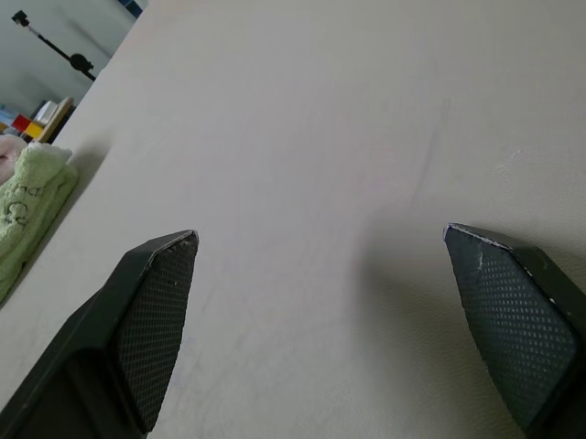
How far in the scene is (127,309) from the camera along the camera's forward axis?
61 millimetres

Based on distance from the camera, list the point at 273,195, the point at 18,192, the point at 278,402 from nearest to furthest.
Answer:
the point at 278,402, the point at 273,195, the point at 18,192

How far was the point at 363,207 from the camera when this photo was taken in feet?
0.429

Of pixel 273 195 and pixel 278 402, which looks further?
pixel 273 195

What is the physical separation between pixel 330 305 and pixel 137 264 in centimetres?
6.7

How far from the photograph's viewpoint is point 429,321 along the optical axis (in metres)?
0.096

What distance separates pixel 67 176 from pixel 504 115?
1.318 ft

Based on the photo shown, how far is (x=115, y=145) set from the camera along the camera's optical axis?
1.261 feet

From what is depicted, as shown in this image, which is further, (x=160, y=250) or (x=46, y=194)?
(x=46, y=194)

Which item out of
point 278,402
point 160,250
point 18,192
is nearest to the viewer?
point 160,250

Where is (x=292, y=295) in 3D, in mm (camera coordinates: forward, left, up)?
(130, 1, -29)

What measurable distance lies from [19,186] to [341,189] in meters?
0.351

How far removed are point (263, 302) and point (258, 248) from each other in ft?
0.084

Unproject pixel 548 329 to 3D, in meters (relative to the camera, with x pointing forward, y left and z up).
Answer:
(0.062, -0.044, -0.020)

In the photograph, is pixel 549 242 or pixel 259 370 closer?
pixel 549 242

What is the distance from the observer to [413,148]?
0.130m

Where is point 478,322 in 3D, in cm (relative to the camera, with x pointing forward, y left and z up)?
(8.2, -4.2, -2.4)

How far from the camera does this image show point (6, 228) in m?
0.337

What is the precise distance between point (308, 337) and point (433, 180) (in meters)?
0.066

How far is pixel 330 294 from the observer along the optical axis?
0.120 meters

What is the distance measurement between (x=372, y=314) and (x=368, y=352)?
0.037 feet

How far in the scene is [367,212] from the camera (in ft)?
0.421

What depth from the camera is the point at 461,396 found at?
83 mm
